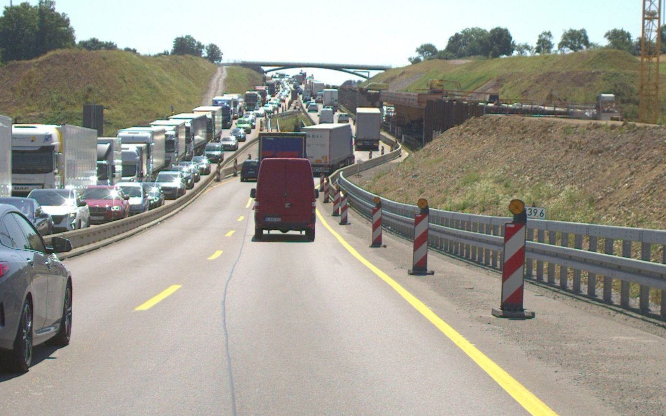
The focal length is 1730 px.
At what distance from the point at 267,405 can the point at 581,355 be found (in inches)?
219

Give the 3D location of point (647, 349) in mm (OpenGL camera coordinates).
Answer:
(3282, -1468, -18031)

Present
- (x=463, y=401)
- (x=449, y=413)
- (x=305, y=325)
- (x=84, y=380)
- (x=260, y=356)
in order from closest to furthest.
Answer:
(x=449, y=413), (x=463, y=401), (x=84, y=380), (x=260, y=356), (x=305, y=325)

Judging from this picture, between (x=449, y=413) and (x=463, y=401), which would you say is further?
(x=463, y=401)

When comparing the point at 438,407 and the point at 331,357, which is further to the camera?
the point at 331,357

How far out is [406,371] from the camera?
15232 mm

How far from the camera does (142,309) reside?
23.2 m

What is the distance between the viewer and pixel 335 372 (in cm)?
1507

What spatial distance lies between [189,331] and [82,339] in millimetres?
1609

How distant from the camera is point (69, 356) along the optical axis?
16.0 metres

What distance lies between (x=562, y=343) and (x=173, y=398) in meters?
6.54

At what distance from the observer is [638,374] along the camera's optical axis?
609 inches

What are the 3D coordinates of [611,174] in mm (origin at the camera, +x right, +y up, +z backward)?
(11100, 1343, -68808)

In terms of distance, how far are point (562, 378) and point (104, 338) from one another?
5.63 meters

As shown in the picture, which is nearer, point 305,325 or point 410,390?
point 410,390

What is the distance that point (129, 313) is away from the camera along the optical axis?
72.1 feet

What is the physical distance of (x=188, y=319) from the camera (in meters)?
21.2

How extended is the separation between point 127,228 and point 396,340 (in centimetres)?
3305

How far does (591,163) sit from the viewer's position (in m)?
76.3

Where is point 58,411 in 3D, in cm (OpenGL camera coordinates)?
(-194, -143, -1219)

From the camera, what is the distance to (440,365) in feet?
51.9

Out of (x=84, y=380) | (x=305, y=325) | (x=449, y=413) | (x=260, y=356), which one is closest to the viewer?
(x=449, y=413)

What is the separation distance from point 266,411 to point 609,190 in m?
54.5
